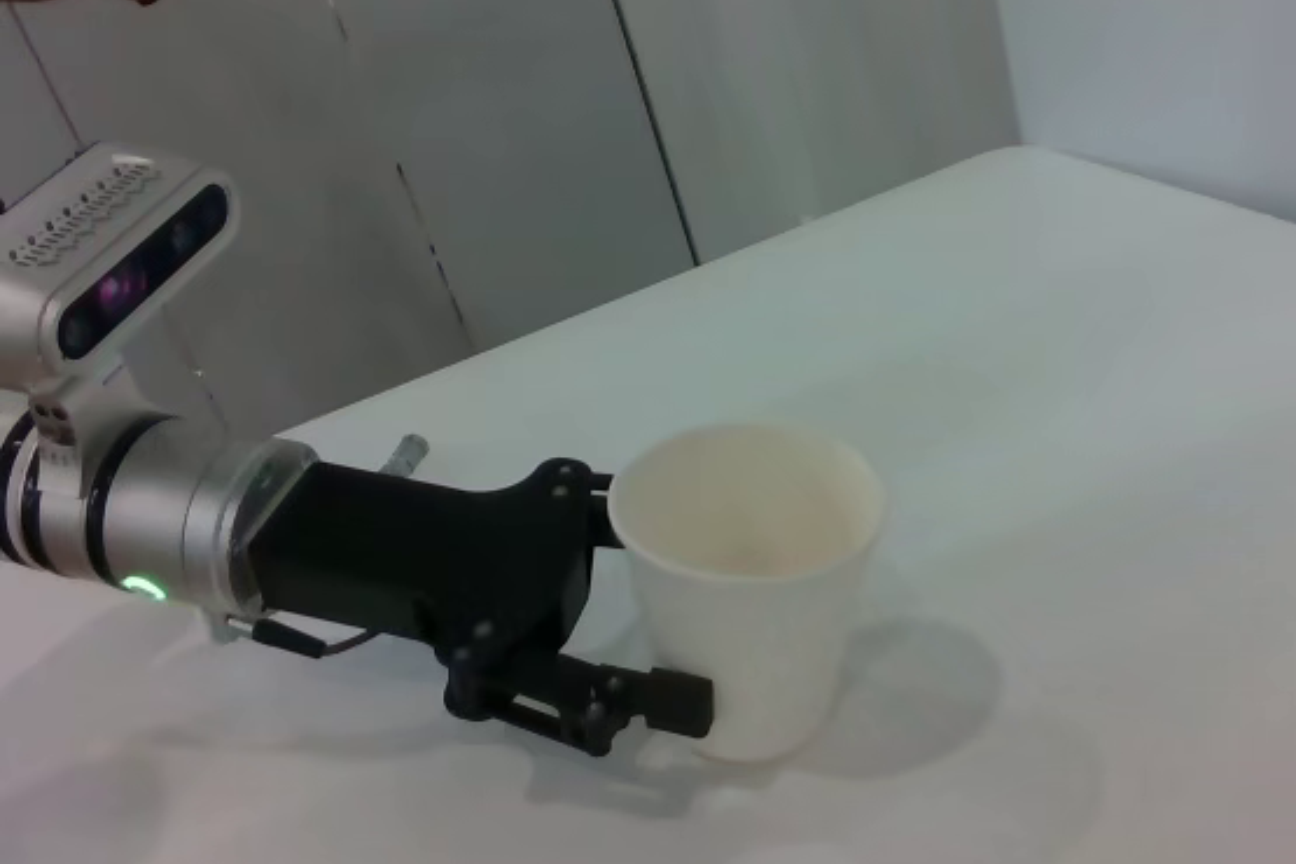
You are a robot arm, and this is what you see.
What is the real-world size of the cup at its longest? 9.6cm
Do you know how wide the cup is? 6.7cm
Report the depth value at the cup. 44.4cm
